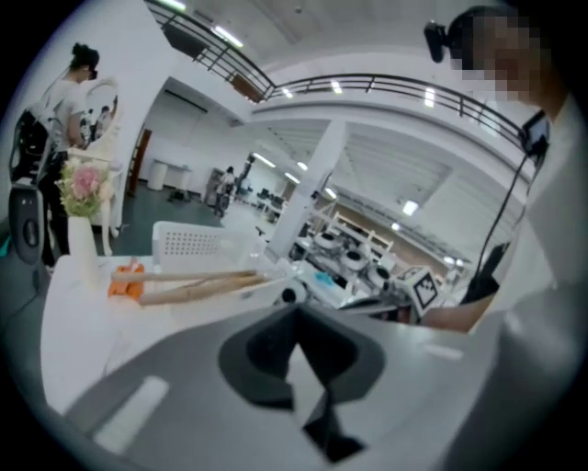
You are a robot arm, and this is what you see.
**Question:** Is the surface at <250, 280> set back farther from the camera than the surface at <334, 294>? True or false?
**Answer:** false

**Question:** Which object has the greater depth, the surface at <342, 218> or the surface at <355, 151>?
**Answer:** the surface at <342, 218>

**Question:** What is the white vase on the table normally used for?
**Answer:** It is normally used for holding flowers.

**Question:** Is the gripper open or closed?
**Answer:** Slightly open

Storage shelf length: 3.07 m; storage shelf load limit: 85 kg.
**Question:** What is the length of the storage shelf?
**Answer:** The storage shelf is 3.07 m long.

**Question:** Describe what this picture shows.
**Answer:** A fisheye view from a gripper shows a white table with a flower vase, a white basket and an orange object, with people and cluttered work tables in a large indoor space with a railed upper level.

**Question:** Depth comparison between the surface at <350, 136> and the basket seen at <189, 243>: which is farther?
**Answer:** the surface at <350, 136>

